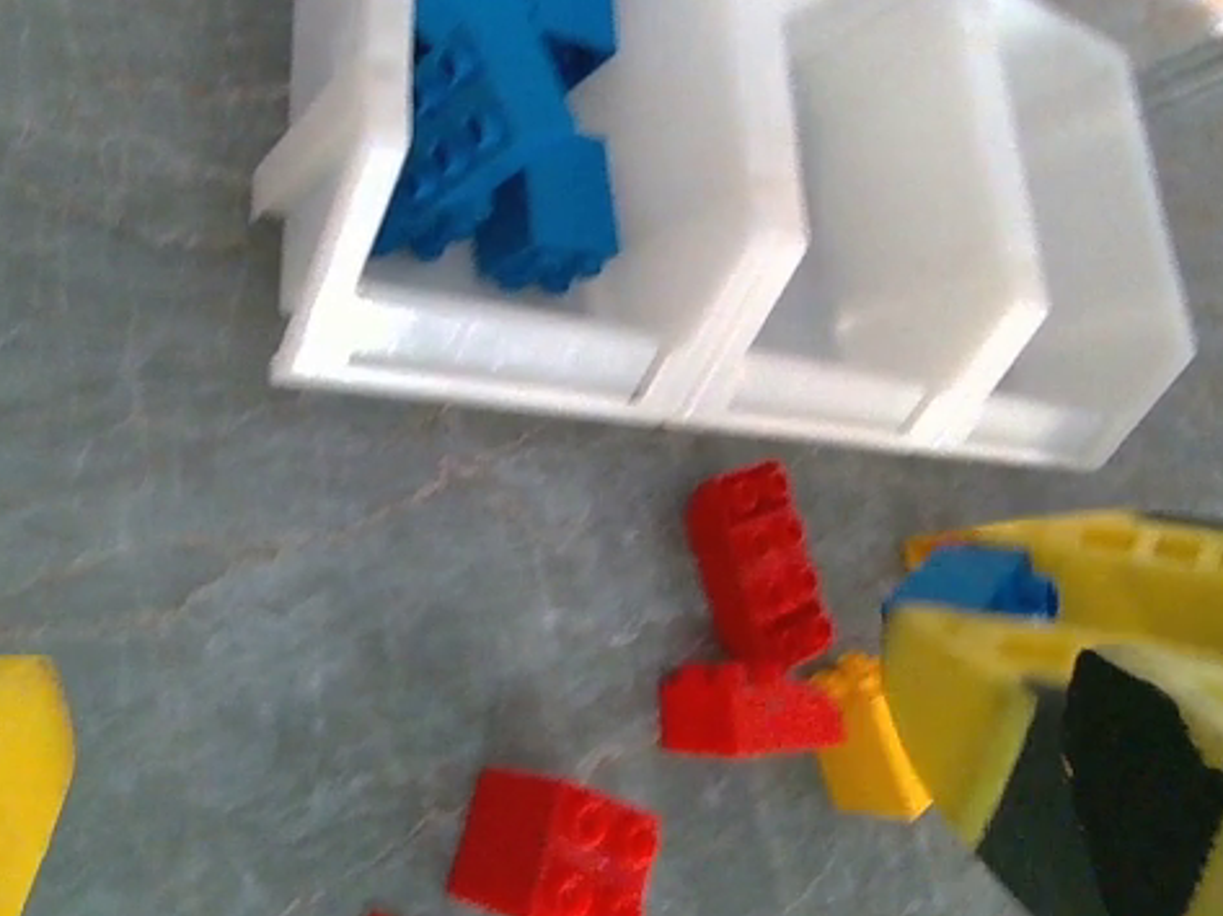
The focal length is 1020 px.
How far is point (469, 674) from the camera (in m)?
0.275
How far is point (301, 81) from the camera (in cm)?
27.9
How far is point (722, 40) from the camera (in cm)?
29.0
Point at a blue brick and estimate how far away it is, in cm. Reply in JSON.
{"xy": [968, 586], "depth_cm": 19.5}
